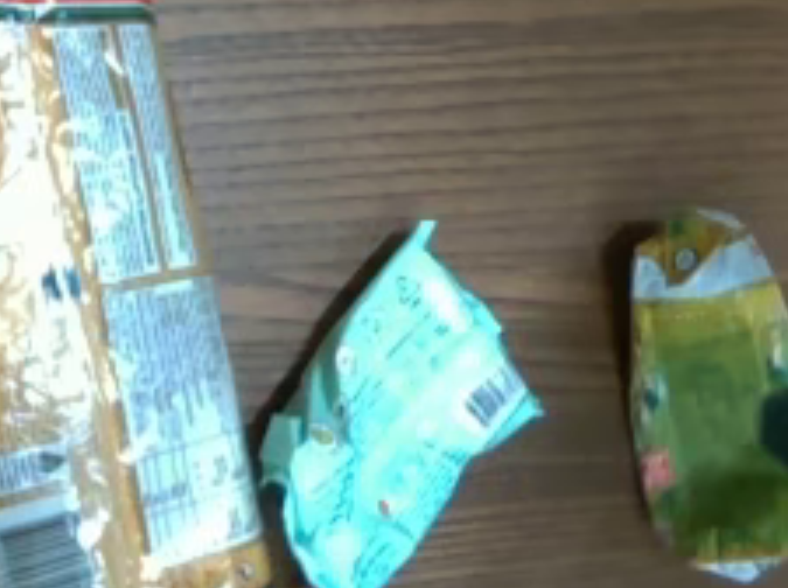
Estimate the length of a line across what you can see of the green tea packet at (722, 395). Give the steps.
True span ≈ 13.7 cm
Edge pixels: (713, 210), (732, 580)
Span in pixels = √((732 - 713)² + (580 - 210)²) = 370 px
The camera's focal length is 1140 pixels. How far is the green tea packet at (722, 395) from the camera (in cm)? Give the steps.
Distance from the camera = focal length · true span / span in pixels = 1140 · 13.7 / 370 = 42.2 cm
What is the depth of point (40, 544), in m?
0.31
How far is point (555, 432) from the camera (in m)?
0.43
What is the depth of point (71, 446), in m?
0.32
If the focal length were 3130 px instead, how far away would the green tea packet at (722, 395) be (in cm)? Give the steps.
Distance from the camera = focal length · true span / span in pixels = 3130 · 13.7 / 370 = 115.9 cm
